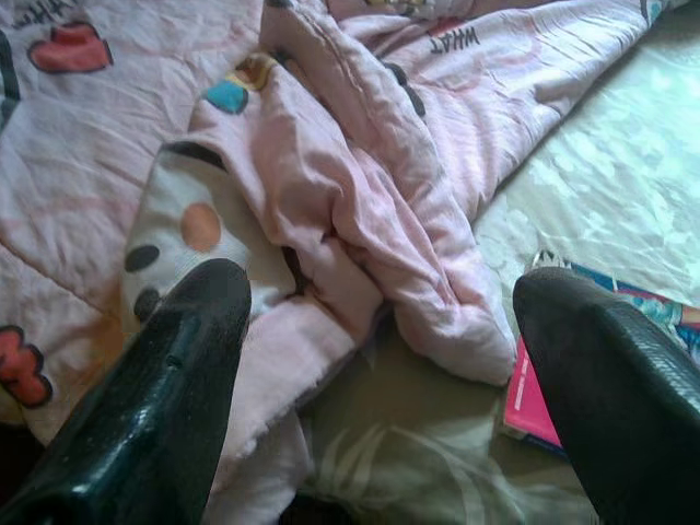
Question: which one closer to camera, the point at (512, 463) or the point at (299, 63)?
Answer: the point at (512, 463)

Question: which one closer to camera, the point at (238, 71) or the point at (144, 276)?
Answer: the point at (144, 276)

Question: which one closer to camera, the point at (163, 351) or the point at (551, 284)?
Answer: the point at (163, 351)

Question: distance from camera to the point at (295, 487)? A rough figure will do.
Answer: 288 millimetres

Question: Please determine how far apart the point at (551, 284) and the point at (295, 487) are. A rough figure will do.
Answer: 257 millimetres

